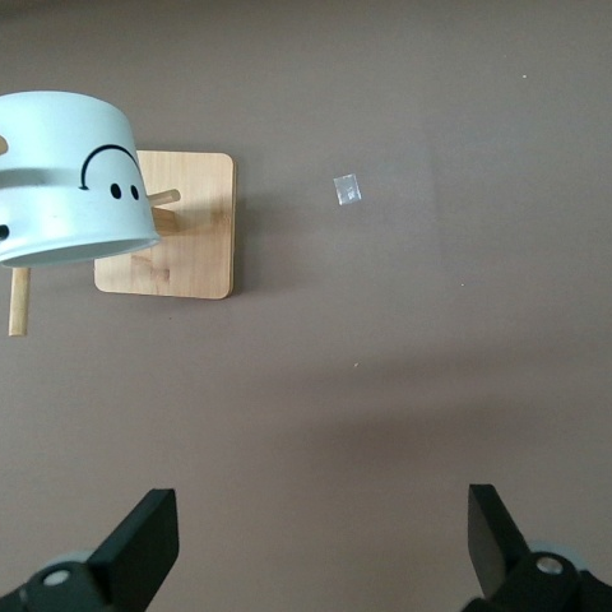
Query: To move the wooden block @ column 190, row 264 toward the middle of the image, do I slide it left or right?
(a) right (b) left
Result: (a)
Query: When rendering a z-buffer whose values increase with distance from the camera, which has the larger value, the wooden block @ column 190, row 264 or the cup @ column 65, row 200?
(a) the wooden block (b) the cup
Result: (a)
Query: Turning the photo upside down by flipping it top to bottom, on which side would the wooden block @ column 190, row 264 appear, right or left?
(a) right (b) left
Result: (b)
